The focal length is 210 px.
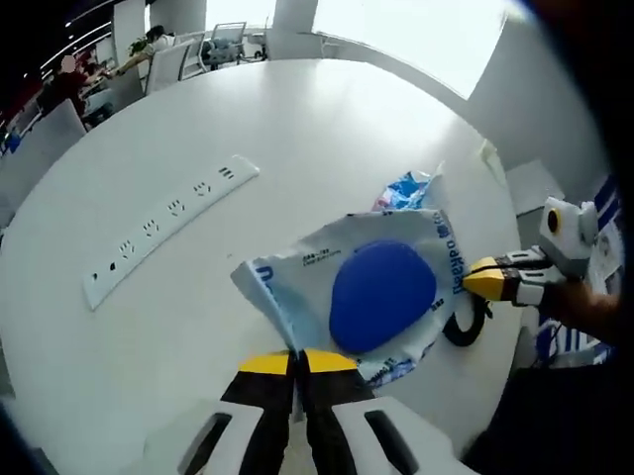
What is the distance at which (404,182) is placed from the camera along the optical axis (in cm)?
28.8

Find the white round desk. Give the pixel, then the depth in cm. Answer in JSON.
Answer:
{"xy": [297, 148], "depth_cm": 29.7}

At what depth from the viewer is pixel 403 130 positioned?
0.384 meters

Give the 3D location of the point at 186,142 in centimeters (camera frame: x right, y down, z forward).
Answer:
(-21.2, -19.1, 28.5)

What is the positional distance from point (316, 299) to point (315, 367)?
0.159ft

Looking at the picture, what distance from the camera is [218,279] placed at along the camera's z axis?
200 mm

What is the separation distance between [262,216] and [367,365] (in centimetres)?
19.1

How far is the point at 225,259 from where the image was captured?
0.210m

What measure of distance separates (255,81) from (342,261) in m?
0.577

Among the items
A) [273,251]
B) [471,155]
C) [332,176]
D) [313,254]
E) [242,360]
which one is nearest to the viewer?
[313,254]

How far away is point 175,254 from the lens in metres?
0.204

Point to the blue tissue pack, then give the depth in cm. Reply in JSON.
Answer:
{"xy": [406, 188], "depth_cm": 28.3}

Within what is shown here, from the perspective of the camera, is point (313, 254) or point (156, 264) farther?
point (156, 264)

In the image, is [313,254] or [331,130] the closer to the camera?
[313,254]

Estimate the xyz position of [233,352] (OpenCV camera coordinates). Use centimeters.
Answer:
(-7.0, 9.5, 17.2)

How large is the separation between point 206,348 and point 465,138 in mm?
844

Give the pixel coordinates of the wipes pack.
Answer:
[371, 297]

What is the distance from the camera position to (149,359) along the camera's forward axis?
0.151m

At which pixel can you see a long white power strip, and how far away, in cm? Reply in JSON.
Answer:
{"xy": [168, 228], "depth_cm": 21.6}

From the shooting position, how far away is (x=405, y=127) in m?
0.393

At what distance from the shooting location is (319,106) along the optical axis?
37.3 cm
